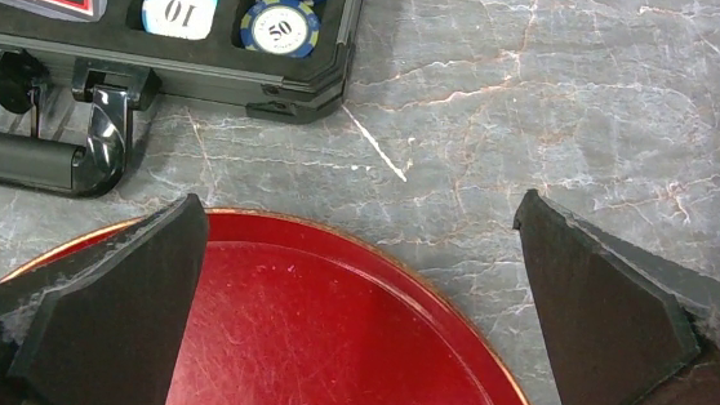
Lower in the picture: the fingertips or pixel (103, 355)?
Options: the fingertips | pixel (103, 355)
pixel (103, 355)
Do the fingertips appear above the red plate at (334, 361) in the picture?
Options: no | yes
yes
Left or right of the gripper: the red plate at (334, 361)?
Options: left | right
left
